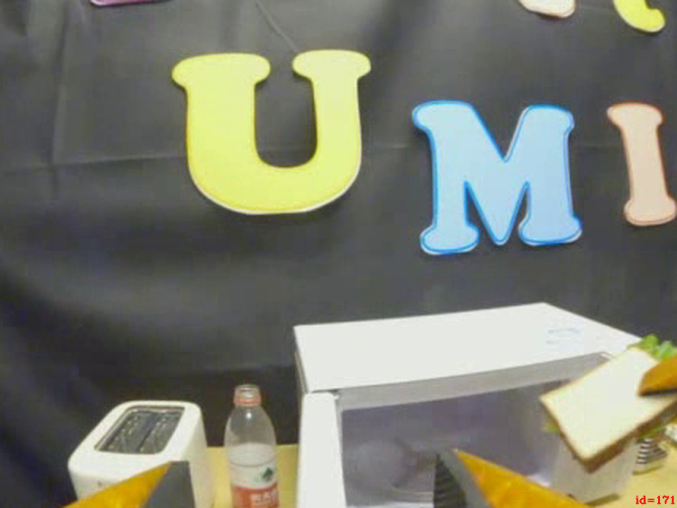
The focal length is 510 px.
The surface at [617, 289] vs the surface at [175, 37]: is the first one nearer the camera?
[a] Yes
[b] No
[b]

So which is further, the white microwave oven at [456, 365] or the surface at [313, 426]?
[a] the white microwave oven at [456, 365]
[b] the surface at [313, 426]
[a]

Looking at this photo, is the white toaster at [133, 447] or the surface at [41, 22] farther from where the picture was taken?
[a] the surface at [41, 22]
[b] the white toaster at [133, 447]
[a]

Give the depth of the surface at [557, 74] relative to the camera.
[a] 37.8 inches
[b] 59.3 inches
[a]

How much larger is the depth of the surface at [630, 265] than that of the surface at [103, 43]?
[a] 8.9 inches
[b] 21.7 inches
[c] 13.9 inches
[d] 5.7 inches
[a]

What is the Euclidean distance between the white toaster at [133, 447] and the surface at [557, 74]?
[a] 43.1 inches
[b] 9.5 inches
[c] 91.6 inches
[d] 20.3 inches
[a]

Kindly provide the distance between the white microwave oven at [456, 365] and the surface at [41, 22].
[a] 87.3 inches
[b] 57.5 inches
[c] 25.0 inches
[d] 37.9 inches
[d]

